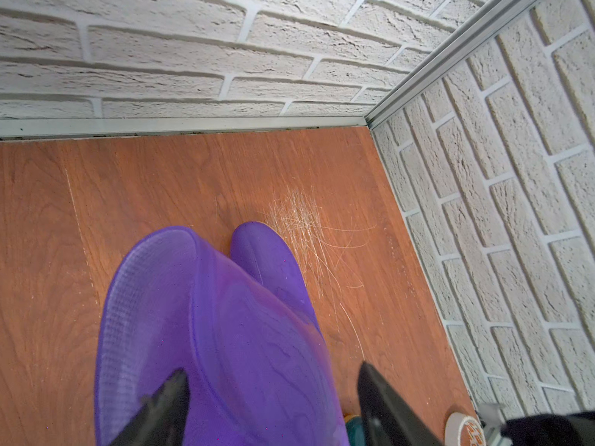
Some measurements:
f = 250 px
The depth offset of point (x=15, y=229) relative to point (x=384, y=402) is 17 centimetres.
The depth offset of point (x=186, y=99) relative to point (x=1, y=400) is 17 centimetres.
The depth offset of point (x=448, y=285) relative to point (x=262, y=112) is 13 centimetres.
The z-distance from the camera to point (x=548, y=368) is 51 centimetres.
The straight-line distance between point (x=1, y=400) and point (x=448, y=285) is 74 centimetres.
distance from point (x=15, y=229) to point (x=384, y=402) is roughly 37 centimetres
